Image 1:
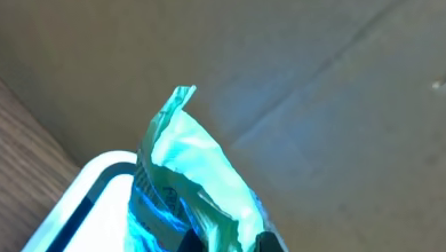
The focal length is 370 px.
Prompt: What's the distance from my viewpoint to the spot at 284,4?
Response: about 19.0 cm

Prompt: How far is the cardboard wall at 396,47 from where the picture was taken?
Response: about 17.5 cm

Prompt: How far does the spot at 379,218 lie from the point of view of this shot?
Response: about 21.0 cm

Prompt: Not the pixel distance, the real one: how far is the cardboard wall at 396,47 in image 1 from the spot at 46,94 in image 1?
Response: about 24.1 cm

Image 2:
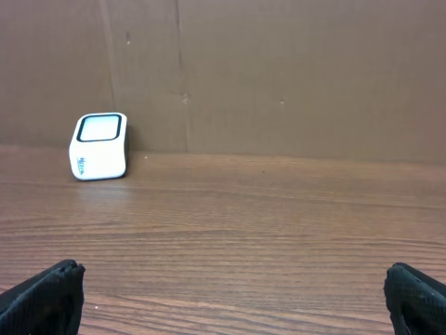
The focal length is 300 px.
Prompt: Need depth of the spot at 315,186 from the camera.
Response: about 51.1 cm

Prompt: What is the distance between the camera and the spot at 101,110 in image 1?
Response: about 26.7 cm

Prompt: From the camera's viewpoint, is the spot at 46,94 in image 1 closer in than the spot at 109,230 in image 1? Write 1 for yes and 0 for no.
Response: 0

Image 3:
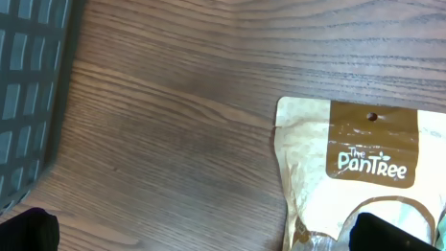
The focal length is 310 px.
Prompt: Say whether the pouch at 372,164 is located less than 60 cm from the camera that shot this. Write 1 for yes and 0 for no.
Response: 1

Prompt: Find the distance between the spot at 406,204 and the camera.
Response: about 26.3 cm

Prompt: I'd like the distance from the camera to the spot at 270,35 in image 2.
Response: about 52.9 cm

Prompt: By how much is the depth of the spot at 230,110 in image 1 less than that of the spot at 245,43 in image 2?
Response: 31.6 cm

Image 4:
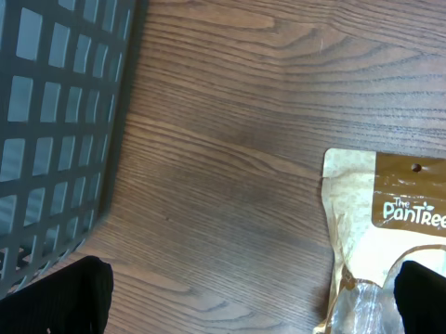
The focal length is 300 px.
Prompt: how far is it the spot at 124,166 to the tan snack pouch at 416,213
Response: about 28.6 cm

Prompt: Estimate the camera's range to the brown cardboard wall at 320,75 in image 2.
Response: about 54.5 cm

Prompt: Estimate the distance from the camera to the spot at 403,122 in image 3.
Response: about 26.4 cm

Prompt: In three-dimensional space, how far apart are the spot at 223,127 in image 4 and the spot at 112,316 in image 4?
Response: about 25.6 cm

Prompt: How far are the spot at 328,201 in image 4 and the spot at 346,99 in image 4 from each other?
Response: about 9.4 cm

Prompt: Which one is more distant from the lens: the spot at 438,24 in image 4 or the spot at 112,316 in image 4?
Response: the spot at 112,316 in image 4

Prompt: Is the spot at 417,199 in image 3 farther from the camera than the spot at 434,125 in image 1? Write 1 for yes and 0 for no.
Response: 1

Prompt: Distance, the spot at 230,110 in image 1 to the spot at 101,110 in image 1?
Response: about 10.0 cm

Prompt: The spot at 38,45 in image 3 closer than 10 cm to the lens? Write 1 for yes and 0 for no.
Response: 0

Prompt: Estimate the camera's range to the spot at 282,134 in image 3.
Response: about 27.9 cm

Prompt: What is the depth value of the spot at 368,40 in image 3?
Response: about 26.8 cm

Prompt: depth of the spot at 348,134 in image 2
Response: about 58.5 cm

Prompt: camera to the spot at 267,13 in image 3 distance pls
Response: about 27.5 cm

